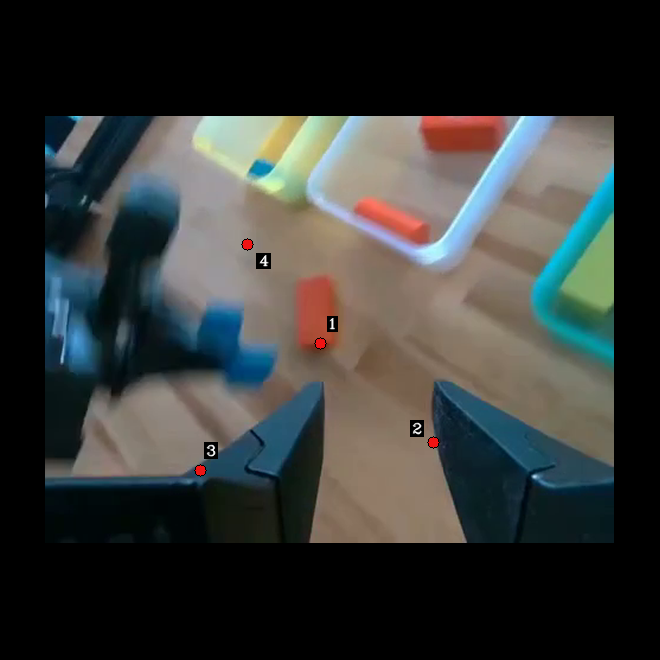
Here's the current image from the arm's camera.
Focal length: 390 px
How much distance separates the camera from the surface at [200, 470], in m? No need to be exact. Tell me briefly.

About 0.06 m from the camera.

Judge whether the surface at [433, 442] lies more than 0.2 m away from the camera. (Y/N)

Y

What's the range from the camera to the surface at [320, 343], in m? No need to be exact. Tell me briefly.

Close to 0.33 m.

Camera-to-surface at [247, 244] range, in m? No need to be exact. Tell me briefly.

I'd estimate 0.41 m.

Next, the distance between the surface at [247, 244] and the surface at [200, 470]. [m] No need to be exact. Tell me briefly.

Around 0.38 m.

